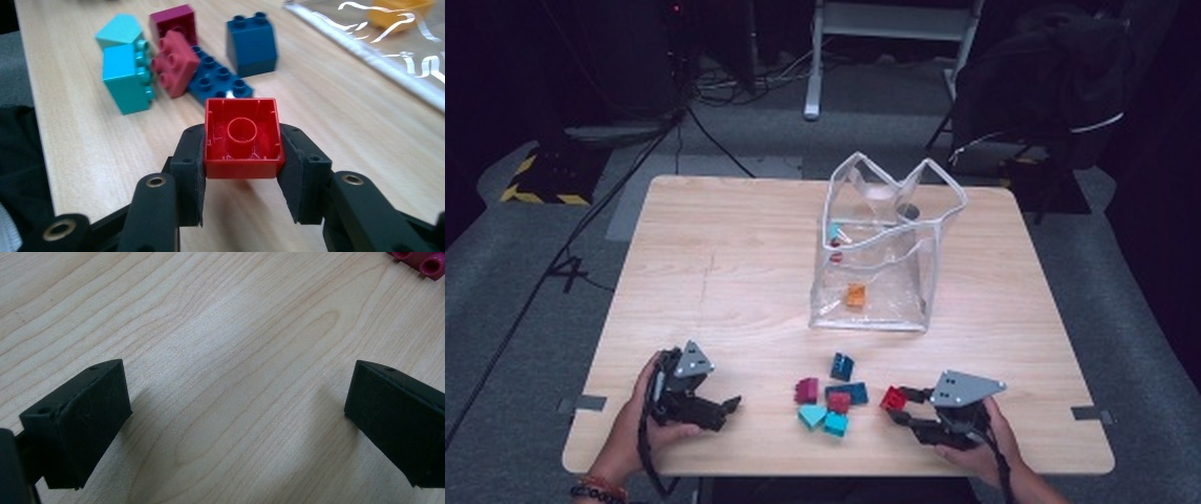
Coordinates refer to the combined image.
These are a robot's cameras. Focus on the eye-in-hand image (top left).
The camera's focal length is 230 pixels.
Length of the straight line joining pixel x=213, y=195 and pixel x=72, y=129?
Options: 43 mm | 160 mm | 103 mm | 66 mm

103 mm

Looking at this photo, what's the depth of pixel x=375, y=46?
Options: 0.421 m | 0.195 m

0.195 m

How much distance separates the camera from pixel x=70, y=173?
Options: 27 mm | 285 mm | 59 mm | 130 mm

130 mm

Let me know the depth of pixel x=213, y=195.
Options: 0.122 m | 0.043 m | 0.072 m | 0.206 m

0.122 m

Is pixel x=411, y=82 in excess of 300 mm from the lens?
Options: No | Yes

No

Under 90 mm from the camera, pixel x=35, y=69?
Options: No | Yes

No

